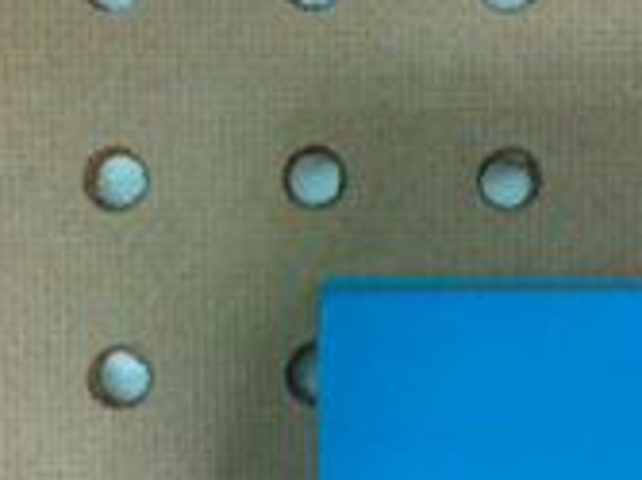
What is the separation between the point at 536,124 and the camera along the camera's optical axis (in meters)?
0.152

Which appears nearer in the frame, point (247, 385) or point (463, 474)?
point (463, 474)

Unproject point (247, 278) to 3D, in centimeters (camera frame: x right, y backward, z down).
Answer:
(-0.9, -15.1, 0.5)

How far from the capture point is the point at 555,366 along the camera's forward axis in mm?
116

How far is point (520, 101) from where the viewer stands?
15.2 centimetres

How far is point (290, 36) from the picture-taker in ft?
0.494

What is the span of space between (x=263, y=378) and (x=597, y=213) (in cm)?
4.8

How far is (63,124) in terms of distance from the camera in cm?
15.0

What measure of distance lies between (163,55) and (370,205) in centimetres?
3.2

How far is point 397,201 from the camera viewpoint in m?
0.152

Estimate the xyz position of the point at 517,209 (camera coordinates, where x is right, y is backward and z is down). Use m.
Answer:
(0.025, -0.152, -0.004)

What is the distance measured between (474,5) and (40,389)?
7.4cm

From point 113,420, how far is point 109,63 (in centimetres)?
4.6

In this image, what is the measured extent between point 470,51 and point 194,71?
0.035 meters

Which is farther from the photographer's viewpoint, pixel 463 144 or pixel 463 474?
pixel 463 144

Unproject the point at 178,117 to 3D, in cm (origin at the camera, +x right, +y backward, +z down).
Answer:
(-1.8, -15.1, -1.6)

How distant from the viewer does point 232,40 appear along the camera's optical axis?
0.150m

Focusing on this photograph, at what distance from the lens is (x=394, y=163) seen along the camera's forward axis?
151mm

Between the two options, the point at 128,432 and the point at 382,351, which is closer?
the point at 382,351

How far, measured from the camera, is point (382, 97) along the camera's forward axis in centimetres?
15.1

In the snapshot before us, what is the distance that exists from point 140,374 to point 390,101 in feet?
0.157
